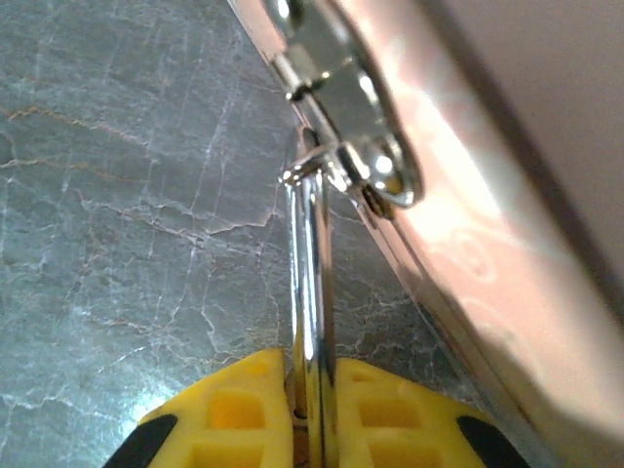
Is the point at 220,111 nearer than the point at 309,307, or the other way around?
the point at 309,307

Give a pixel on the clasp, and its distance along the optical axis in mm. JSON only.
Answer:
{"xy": [356, 156], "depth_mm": 58}

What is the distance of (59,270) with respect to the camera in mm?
109

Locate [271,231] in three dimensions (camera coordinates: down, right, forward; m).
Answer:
(0.000, -0.012, 0.107)

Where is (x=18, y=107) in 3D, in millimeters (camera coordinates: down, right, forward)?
(-36, -87, 111)

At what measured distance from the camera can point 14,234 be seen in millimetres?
109

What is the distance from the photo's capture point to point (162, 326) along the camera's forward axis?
107 millimetres

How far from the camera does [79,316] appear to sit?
0.354 ft

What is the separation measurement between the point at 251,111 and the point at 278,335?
64mm

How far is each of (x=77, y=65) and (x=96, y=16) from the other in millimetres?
16

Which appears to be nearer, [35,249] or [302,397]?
[302,397]

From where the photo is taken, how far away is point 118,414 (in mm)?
107

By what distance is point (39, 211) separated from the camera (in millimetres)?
109

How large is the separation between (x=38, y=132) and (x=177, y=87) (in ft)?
0.141

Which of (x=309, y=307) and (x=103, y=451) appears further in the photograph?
(x=103, y=451)

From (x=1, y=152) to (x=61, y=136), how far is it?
0.061 feet

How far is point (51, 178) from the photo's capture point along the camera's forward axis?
11.0cm

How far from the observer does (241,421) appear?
0.072 meters
